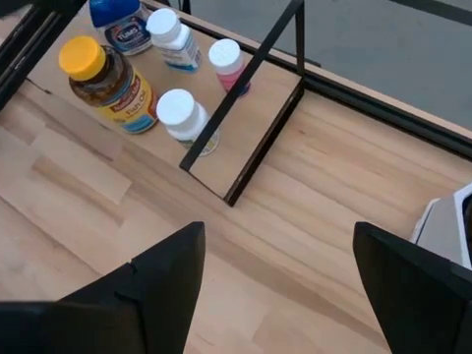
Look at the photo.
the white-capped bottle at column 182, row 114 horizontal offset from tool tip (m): left by 0.087
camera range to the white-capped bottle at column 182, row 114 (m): 0.344
